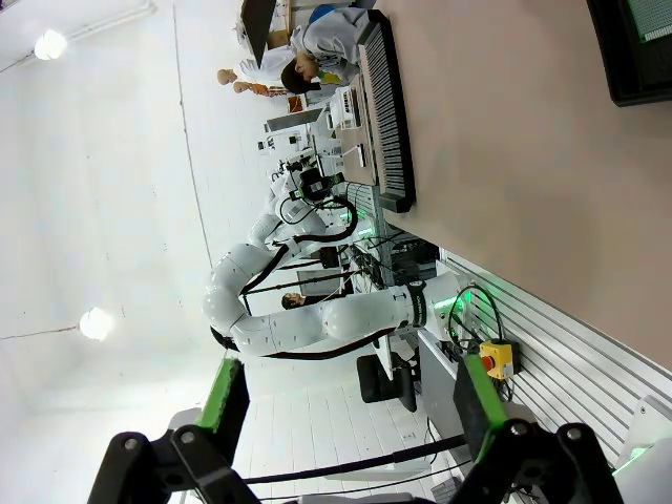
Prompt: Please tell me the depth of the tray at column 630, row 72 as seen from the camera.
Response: Close to 7.8 inches.

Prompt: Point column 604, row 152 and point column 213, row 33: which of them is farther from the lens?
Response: Point column 213, row 33 is the farther one.

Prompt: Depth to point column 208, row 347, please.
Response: Close to 211.7 inches.

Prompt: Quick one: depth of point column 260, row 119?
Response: Its depth is about 183.1 inches.

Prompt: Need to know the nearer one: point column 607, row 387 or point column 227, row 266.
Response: Closer: point column 607, row 387

